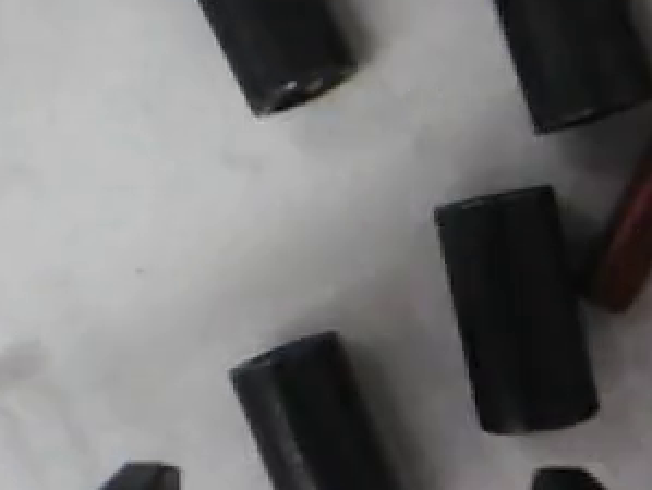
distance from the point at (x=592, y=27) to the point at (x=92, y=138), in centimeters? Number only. 8.2
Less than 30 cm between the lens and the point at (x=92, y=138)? yes
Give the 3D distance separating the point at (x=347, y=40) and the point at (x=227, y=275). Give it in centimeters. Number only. 4.2
